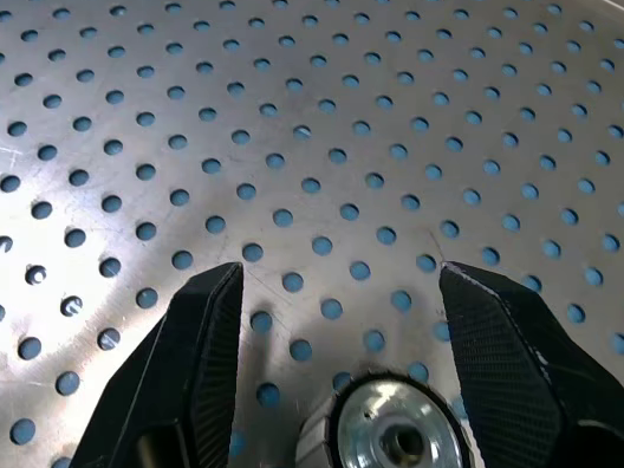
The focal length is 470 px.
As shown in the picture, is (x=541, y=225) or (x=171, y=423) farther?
(x=541, y=225)

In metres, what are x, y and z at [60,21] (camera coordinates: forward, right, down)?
(0.174, -0.098, -0.083)

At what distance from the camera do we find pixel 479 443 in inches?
3.58

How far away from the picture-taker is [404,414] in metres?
0.101

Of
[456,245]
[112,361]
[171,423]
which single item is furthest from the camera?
[456,245]

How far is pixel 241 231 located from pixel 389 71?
89 mm

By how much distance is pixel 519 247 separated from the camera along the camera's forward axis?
0.158 m

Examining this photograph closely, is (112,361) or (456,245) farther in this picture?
(456,245)

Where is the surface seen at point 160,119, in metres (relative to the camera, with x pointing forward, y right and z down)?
(0.161, -0.054, -0.040)

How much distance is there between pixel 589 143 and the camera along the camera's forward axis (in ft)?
0.593

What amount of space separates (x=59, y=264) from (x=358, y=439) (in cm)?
9.8

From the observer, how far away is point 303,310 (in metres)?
0.139

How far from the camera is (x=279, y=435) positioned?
4.85 inches

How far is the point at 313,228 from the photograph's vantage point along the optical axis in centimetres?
15.1

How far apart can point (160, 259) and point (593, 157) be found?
6.32 inches

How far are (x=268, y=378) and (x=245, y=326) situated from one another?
0.053 ft

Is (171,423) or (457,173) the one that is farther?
(457,173)

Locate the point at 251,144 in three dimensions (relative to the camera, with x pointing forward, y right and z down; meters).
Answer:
(0.161, -0.021, -0.031)

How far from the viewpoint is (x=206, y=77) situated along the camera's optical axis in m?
0.171

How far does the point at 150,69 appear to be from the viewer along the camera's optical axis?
0.169 m

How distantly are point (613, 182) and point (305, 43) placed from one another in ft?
0.416

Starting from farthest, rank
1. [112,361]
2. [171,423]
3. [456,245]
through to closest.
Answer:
1. [456,245]
2. [112,361]
3. [171,423]

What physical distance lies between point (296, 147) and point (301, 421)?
89mm
